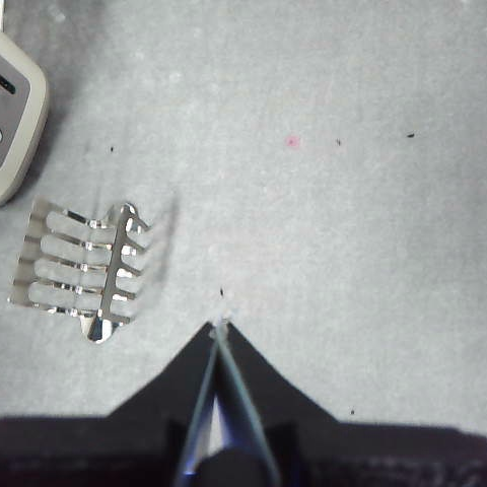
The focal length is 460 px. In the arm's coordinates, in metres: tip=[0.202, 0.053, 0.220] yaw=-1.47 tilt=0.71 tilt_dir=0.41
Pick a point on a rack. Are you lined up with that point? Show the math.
Rack: at (87, 268)
Where the gripper would land if lowered straight down: (296, 362)
Error right in the picture ≈ -0.166 m
Error up in the picture ≈ 0.075 m
Picture right, in the arm's axes = (cos(yaw), sin(yaw)) = (cos(-1.47), sin(-1.47)) = (0.101, -0.995)
Picture up, in the arm's axes = (-sin(yaw), cos(yaw)) = (0.995, 0.101)
Move = error right * picture right + error up * picture up = -0.166 * (0.101, -0.995) + 0.075 * (0.995, 0.101) = (0.058, 0.173) m
New position = tip + move = (0.202, 0.053) + (0.058, 0.173) = (0.260, 0.226) m
Distance to move = sqrt(0.058^2 + 0.173^2) = 0.182 m
Lined up (within 0.02 m)? 0.182 >= 0.02, so no
